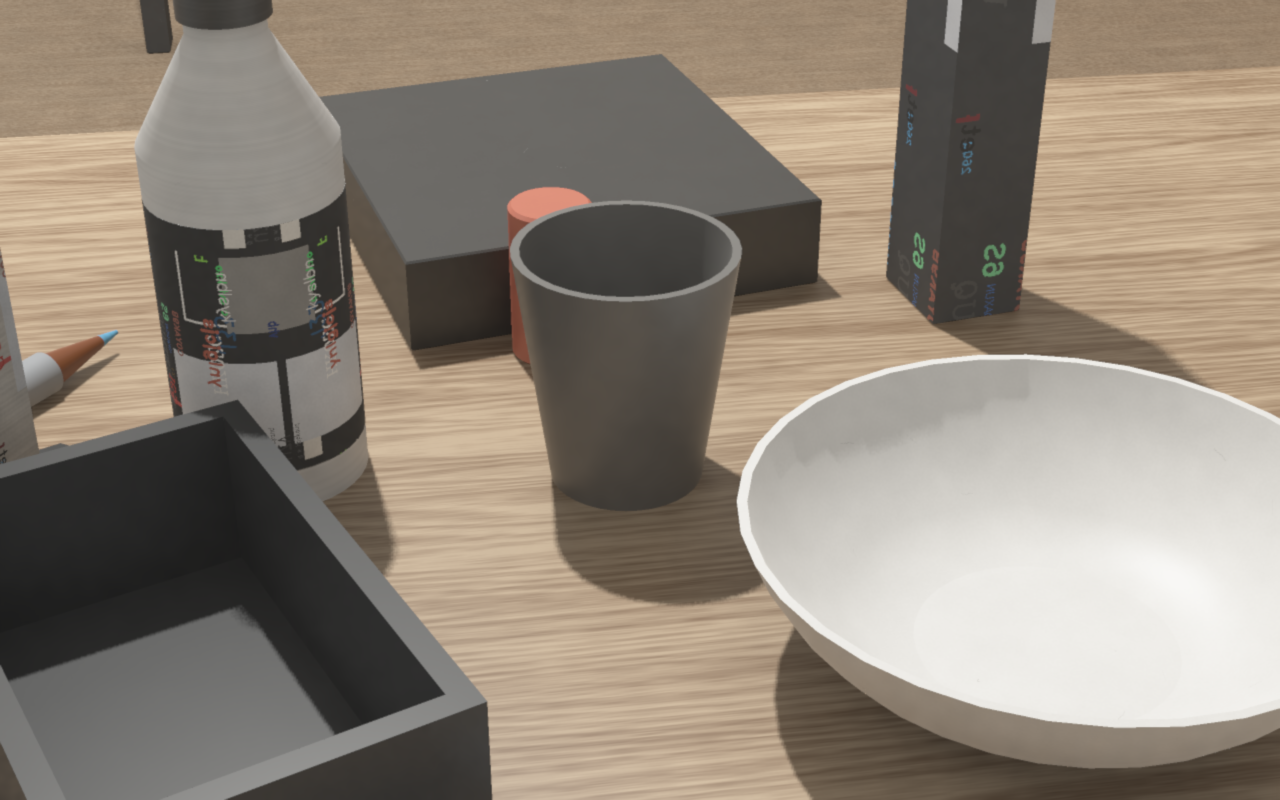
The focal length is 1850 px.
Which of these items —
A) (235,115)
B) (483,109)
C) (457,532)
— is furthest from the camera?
(483,109)

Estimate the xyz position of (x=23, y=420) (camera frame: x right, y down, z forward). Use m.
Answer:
(-0.200, 0.007, 0.601)

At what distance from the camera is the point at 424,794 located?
18.09 inches

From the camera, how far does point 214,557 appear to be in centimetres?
59.6

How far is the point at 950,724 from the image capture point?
1.574 ft

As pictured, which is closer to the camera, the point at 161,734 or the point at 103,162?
the point at 161,734

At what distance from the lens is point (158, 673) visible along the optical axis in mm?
550

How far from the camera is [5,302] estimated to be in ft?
1.908

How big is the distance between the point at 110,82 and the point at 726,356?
9.900 feet

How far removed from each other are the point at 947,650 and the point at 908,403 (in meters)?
0.092

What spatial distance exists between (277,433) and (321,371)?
2.5cm

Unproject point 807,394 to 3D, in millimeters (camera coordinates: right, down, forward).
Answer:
(63, -2, 699)

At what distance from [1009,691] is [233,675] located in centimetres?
22.9

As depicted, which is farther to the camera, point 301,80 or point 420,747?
point 301,80

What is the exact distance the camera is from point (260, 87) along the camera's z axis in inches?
22.46

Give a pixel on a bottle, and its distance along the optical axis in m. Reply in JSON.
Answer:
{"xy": [254, 241], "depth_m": 0.579}

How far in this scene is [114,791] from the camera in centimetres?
50.6

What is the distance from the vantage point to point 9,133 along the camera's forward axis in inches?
129.13

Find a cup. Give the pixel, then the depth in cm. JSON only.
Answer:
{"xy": [626, 352], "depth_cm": 59.0}
